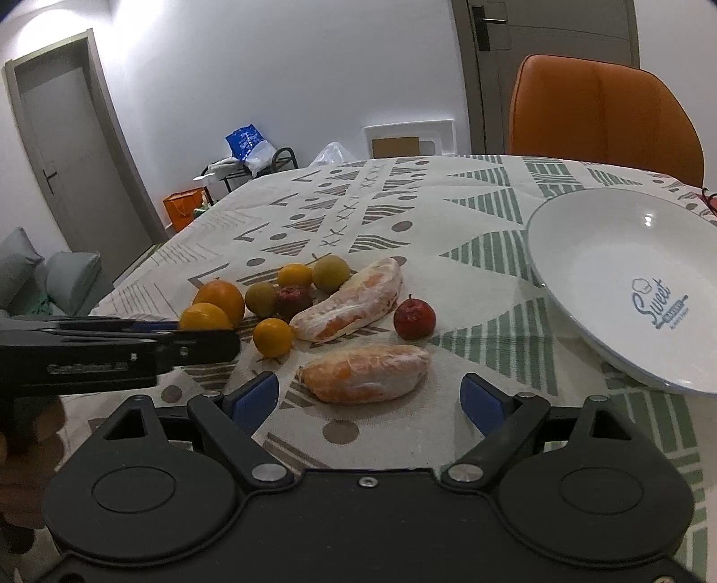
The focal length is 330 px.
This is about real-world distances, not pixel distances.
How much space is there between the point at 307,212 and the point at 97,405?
292 mm

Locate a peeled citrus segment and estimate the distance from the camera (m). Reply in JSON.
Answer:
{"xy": [350, 301], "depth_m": 0.209}

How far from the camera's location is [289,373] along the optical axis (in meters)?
0.194

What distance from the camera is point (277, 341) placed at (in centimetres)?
19.8

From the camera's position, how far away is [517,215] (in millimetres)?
275

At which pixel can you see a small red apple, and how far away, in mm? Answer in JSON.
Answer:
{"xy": [415, 319], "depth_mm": 190}

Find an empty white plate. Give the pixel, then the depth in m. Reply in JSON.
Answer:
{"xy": [628, 278], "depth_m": 0.186}

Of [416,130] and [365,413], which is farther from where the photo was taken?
[416,130]

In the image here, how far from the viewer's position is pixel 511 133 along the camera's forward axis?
1.708 ft

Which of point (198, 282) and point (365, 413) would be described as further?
point (198, 282)

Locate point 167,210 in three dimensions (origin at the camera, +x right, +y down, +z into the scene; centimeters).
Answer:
(-161.2, -68.9, 227.0)

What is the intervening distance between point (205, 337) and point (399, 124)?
1.621 metres

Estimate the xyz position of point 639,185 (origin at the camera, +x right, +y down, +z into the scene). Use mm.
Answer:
(331, -134, 291)

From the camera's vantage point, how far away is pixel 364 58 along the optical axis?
1.335m

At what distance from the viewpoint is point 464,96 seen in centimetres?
132.8

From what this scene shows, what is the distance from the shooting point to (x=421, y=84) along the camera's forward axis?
4.445 feet

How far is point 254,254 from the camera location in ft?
1.004

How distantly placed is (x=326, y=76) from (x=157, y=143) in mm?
1523

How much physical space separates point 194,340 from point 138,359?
35 millimetres

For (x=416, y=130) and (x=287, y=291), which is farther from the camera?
(x=416, y=130)
